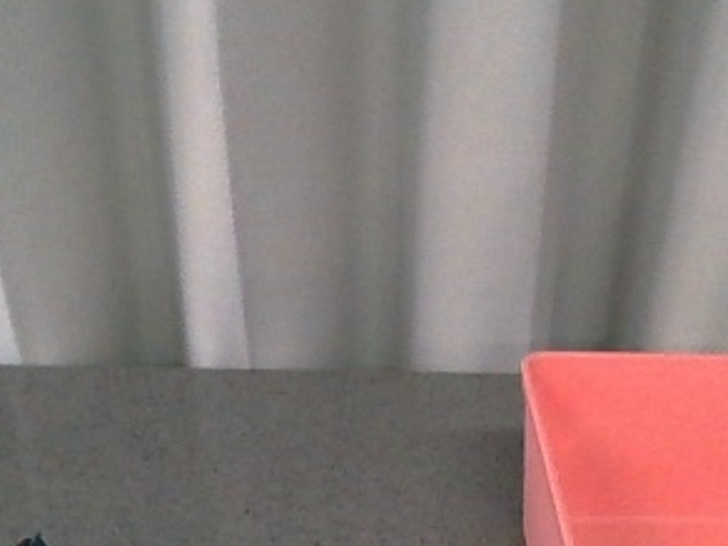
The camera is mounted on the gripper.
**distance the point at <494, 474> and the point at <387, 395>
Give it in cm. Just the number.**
11.1

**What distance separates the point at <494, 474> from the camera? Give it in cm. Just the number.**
59.5

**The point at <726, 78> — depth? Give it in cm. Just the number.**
61.4

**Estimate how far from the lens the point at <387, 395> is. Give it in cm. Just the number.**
67.8

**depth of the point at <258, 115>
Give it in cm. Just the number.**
62.8

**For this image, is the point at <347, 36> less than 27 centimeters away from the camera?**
No

